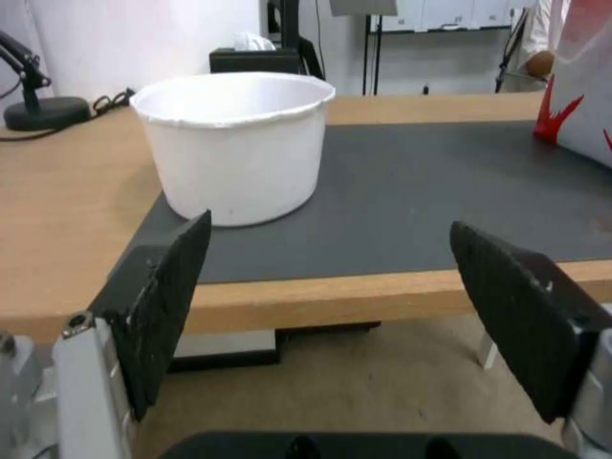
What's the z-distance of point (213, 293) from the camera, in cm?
27.7 cm, roughly.
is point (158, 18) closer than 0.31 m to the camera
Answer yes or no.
no
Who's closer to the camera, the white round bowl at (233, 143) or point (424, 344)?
The white round bowl at (233, 143) is the nearer one.
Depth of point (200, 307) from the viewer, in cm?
Its depth is about 27.1 cm.
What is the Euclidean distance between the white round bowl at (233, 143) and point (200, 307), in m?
Roughly 0.116 m in a straight line.
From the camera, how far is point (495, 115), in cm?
Point (495, 115) sits about 66.4 cm away.
